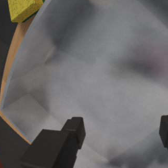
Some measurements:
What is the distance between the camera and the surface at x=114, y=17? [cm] 16.1 cm
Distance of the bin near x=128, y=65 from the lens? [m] 0.172 m
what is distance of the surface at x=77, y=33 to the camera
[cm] 18.5 cm
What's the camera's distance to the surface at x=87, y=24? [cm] 17.6 cm
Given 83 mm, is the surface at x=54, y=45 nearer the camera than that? no
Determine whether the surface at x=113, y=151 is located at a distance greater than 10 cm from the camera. yes
